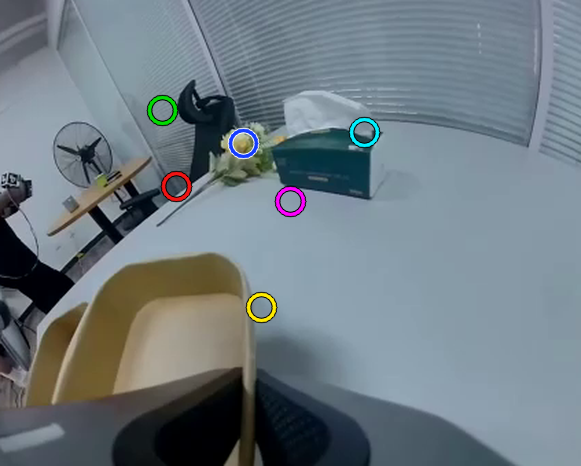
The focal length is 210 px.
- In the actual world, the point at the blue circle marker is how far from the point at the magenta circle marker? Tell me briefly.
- roughly 167 millimeters
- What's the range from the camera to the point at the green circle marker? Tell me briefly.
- I'd estimate 1122 millimeters.
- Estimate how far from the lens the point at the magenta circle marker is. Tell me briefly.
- The camera is 336 millimeters from the point at the magenta circle marker.
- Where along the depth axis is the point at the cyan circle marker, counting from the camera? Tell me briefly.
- About 271 millimeters.
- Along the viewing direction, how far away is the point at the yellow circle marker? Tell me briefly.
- Approximately 194 millimeters.
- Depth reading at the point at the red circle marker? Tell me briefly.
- That's 1722 millimeters.
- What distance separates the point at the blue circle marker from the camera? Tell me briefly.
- It's 397 millimeters away.
